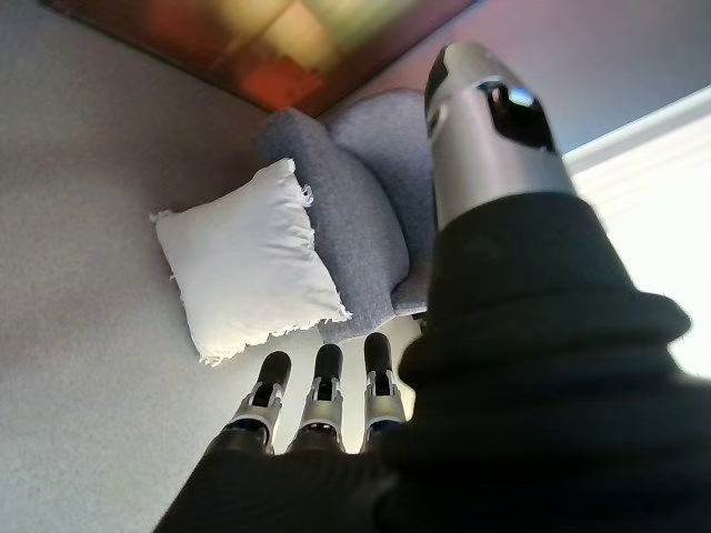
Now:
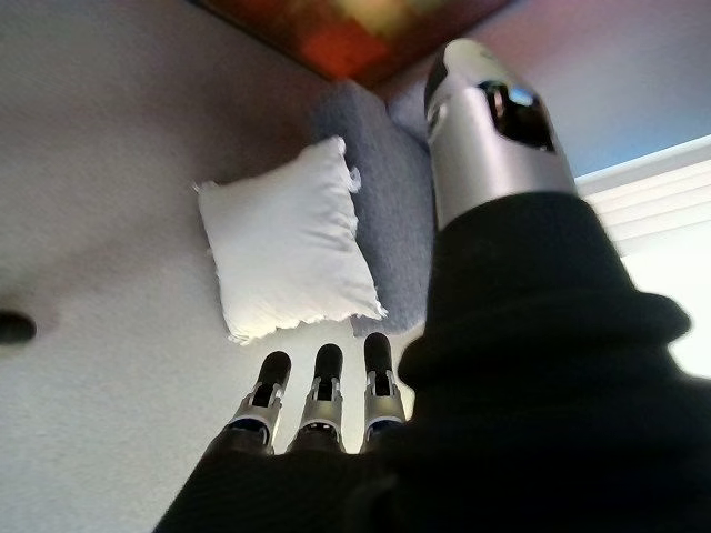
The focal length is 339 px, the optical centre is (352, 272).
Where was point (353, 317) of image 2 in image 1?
[321, 323]
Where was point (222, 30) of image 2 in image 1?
[164, 70]
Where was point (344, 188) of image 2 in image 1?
[299, 203]
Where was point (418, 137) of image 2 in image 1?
[360, 156]
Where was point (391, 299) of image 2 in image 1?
[354, 302]
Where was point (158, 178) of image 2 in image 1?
[113, 210]
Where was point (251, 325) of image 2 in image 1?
[221, 345]
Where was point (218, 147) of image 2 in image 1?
[170, 177]
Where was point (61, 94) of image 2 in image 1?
[10, 136]
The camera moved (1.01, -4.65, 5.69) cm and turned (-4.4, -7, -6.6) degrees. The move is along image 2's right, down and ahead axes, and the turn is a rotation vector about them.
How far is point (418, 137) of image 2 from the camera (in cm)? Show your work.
Match in image 1: (360, 156)
Lens distortion: small
With the camera's turn undone = (360, 156) rotated by (4.4, 7, 6.6) degrees = (418, 129)
Parallax in y = 129 − 137 = -8 px, too small to triangulate
Depth ≈ 100.4 cm
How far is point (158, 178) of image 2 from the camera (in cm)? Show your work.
Match in image 1: (113, 210)
Lens distortion: small
With the camera's turn undone = (113, 210) rotated by (4.4, 7, 6.6) degrees = (176, 165)
Parallax in x = 176 − 158 = 18 px
Pixels from centre = 176 − 352 = -176 px
Depth = (focal length × move right − pixels from centre × move ahead) / parallax = (339 × 1.01 − (-176) × 5.69) / 18 = (342.39 − (-1001.44)) / 18 = 1343.83 / 18 = 74.7 cm
